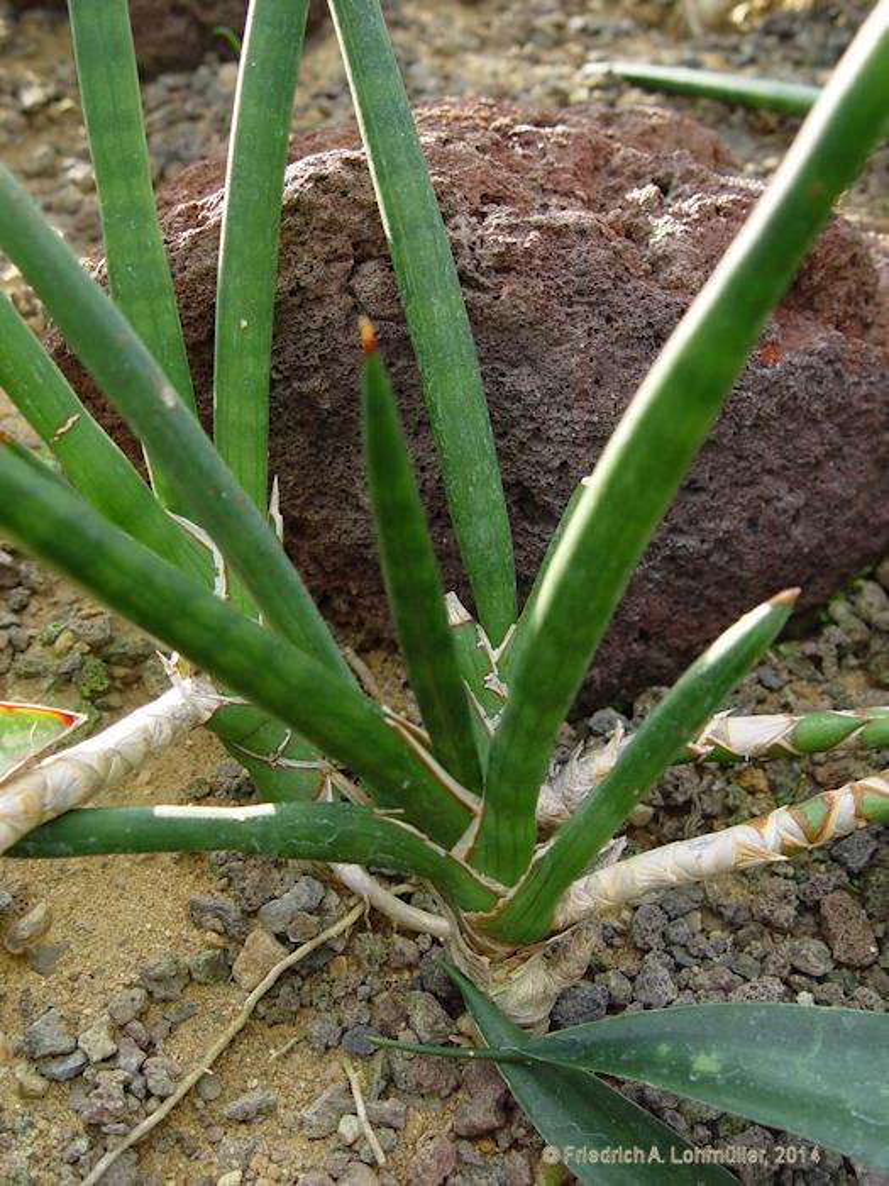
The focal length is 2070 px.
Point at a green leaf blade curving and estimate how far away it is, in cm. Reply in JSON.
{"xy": [414, 576], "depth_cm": 54.6}
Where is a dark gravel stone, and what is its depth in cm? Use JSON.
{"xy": [849, 931], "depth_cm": 72.7}
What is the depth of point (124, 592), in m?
0.534
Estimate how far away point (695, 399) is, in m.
0.502
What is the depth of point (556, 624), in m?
0.548
